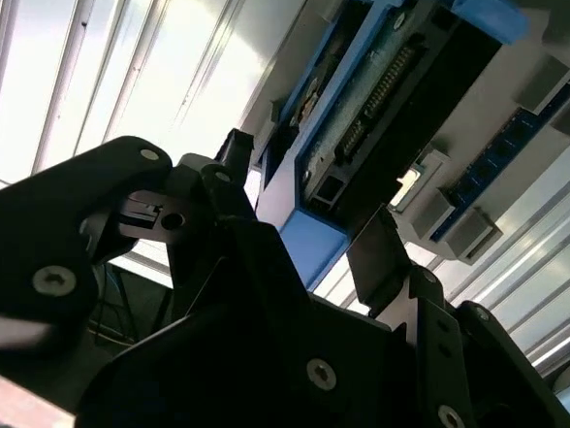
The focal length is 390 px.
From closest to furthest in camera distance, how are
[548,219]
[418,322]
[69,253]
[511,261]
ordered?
1. [69,253]
2. [418,322]
3. [548,219]
4. [511,261]

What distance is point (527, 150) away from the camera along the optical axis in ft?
0.898

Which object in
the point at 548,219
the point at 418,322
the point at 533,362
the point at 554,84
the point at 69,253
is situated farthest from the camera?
the point at 533,362

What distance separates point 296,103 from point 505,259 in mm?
239

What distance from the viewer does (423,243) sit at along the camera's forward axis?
1.030ft

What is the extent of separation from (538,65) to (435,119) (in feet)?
0.627

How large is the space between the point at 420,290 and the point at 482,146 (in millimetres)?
201

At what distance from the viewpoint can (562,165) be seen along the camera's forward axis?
0.287 m

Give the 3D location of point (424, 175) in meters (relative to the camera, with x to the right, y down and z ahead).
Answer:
(0.099, -0.028, 0.273)

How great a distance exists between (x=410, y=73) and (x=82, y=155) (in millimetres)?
86

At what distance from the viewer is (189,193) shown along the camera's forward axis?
0.102m

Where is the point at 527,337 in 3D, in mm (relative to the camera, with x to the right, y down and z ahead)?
(242, 123, 384)

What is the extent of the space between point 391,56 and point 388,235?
2.28 inches

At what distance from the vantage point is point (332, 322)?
0.087 metres

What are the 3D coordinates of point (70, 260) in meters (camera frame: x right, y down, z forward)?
(-0.036, 0.008, 0.064)

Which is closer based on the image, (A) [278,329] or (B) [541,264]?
(A) [278,329]

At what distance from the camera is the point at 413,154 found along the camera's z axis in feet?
0.379

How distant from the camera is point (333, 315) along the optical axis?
0.089 m

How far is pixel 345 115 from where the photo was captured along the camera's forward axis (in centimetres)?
12.2

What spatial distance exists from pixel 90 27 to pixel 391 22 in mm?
204

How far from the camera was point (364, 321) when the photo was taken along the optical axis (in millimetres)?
92

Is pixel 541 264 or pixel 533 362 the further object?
pixel 533 362

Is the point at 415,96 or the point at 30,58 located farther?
the point at 30,58
